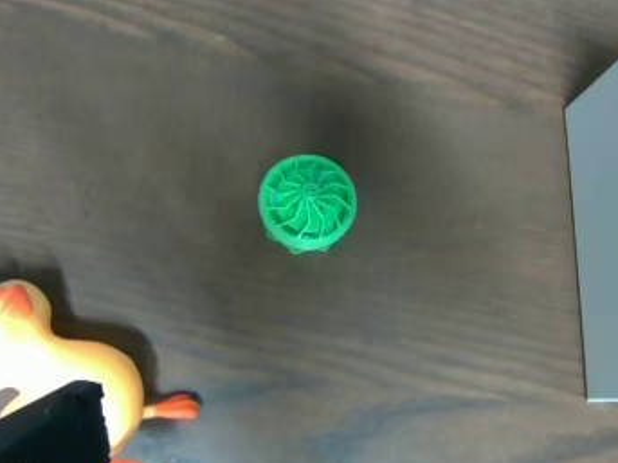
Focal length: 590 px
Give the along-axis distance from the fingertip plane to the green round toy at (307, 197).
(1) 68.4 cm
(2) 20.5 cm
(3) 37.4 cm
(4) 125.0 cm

2

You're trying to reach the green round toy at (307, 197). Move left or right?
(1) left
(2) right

1

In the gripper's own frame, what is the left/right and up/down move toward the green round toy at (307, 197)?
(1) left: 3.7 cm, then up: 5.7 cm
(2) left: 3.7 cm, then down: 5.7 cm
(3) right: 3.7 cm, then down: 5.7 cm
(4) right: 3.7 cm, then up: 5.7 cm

2

